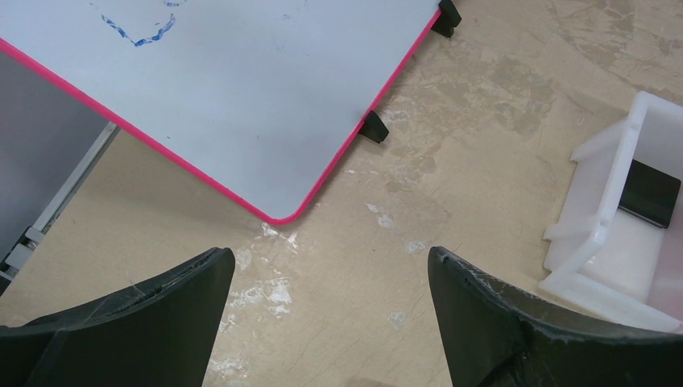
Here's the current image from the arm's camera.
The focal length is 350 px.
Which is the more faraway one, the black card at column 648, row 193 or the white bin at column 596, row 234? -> Comparing the black card at column 648, row 193 with the white bin at column 596, row 234, the object at greater depth is the black card.
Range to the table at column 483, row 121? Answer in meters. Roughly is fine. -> The distance from the camera to the table at column 483, row 121 is 0.36 meters.
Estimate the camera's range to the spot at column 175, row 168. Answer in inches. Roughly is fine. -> From where the picture was taken, the spot at column 175, row 168 is about 14 inches away.
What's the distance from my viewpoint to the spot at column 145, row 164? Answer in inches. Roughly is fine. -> The range from the camera to the spot at column 145, row 164 is 14 inches.
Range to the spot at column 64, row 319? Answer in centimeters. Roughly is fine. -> From where the picture was taken, the spot at column 64, row 319 is about 7 centimeters away.
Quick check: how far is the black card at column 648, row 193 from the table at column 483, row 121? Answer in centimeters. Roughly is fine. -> distance from the black card at column 648, row 193 to the table at column 483, row 121 is roughly 18 centimeters
